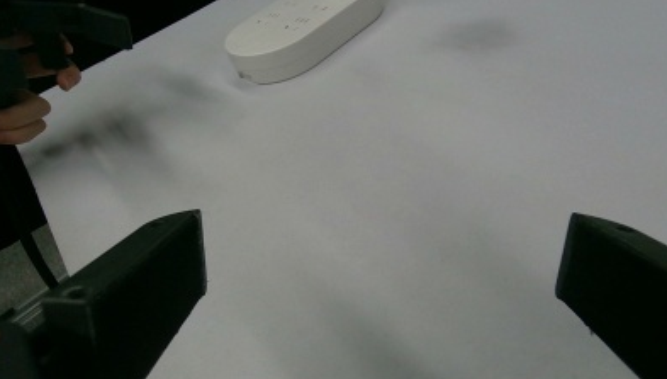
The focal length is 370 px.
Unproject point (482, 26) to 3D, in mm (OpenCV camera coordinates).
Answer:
(123, -134, 302)

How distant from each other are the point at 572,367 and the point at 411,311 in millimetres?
63

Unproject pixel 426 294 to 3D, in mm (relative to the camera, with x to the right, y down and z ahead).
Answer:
(43, 48, 168)

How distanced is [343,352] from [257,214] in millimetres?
105

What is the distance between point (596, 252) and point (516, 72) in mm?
217

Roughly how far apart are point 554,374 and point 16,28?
390 mm

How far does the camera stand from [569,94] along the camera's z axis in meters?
0.22

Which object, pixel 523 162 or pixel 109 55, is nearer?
pixel 523 162

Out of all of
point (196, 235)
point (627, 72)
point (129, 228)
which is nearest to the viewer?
point (196, 235)

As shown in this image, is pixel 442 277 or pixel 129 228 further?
pixel 129 228

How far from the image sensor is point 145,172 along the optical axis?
0.995ft

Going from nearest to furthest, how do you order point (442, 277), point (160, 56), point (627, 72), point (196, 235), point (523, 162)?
point (196, 235) < point (442, 277) < point (523, 162) < point (627, 72) < point (160, 56)

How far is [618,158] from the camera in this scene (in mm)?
184

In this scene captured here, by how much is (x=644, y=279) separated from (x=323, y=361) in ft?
0.43

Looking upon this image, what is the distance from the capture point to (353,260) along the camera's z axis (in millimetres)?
191

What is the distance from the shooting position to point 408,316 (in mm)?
164

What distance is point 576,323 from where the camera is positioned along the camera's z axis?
0.14m

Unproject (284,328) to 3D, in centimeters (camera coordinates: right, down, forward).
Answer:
(-2.4, 6.7, 17.8)

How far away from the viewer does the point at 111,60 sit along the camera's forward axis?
516 millimetres

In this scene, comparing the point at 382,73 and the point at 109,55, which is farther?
the point at 109,55

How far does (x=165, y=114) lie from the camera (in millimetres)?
360

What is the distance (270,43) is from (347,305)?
243mm

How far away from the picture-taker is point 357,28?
35.0cm
